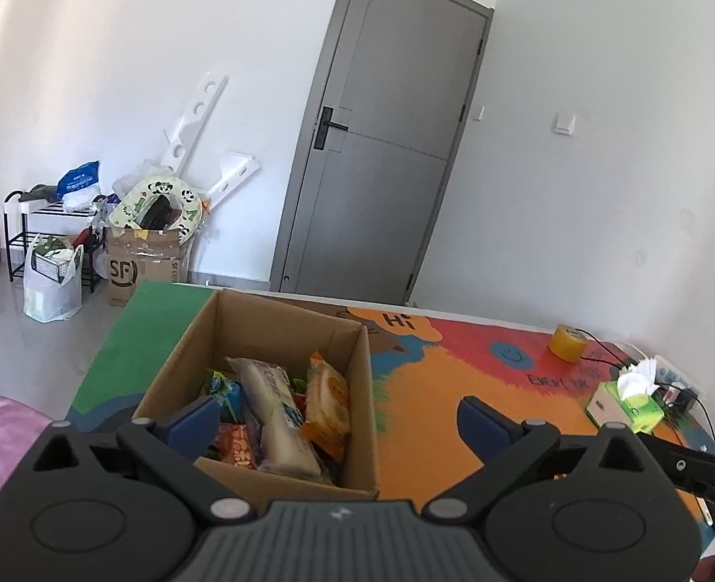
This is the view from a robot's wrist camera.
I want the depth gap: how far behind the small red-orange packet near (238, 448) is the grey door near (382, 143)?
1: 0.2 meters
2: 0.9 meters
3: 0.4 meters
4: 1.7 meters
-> 4
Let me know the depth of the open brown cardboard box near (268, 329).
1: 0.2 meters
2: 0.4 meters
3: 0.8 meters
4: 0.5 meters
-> 2
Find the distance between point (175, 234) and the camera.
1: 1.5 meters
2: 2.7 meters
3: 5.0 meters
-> 1
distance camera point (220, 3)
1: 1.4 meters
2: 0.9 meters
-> 1
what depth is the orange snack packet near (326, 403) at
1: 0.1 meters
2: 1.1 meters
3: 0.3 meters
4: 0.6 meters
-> 3
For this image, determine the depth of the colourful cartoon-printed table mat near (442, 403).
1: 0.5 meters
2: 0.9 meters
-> 1
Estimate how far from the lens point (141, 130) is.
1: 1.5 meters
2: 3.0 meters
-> 1
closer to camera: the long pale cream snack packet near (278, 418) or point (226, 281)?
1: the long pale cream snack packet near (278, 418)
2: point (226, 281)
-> 1
